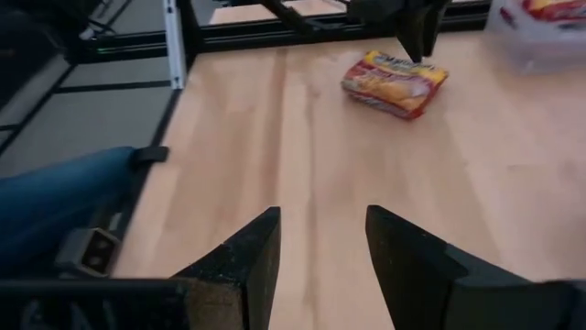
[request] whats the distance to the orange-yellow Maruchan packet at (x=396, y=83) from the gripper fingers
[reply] roughly 354 mm
